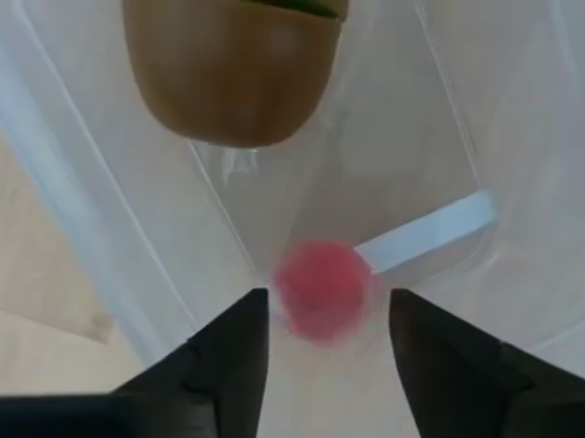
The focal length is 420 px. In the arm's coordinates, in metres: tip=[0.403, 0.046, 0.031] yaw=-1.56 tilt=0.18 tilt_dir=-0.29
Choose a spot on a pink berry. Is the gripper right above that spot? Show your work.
Pink berry: at (321, 289)
Where the gripper would land: (320, 277)
Error right in the picture ≈ 0.001 m
Error up in the picture ≈ -0.004 m
Picture right, in the arm's axes = (cos(yaw), sin(yaw)) = (cos(-1.56), sin(-1.56)) = (0.011, -1.000)
Picture up, in the arm's axes = (-sin(yaw), cos(yaw)) = (1.000, 0.011)
Move = error right × picture right + error up × picture up = 0.001 × (0.011, -1.000) + (-0.004) × (1.000, 0.011) = (-0.004, -0.001) m
New position = tip + move = (0.403, 0.046) + (-0.004, -0.001) = (0.399, 0.045) m
Distance to move = √((-0.004)² + (-0.001)²) = 0.004 m
Lined up (within 0.02 m)? 0.004 < 0.02, so yes
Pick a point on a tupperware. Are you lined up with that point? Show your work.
Tupperware: at (584, 221)
Where the gripper would land: (320, 277)
Error right in the picture ≈ 0.091 m
Error up in the picture ≈ 0.019 m
Picture right, in the arm's axes = (cos(yaw), sin(yaw)) = (cos(-1.56), sin(-1.56)) = (0.011, -1.000)
Picture up, in the arm's axes = (-sin(yaw), cos(yaw)) = (1.000, 0.011)
Move = error right × picture right + error up × picture up = 0.091 × (0.011, -1.000) + 0.019 × (1.000, 0.011) = (0.020, -0.091) m
New position = tip + move = (0.403, 0.046) + (0.020, -0.091) = (0.423, -0.045) m
Distance to move = √(0.020² + (-0.091)²) = 0.093 m
Lined up (within 0.02 m)? 0.093 ≥ 0.02, so no
